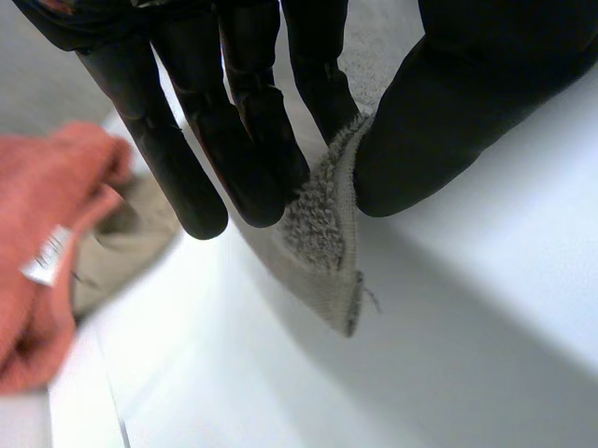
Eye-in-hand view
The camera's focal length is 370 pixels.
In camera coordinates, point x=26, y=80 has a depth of 22.2 inches.
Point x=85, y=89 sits 23.9 inches from the camera.
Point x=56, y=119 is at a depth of 23.8 inches.
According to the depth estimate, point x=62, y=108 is 23.7 inches from the camera.
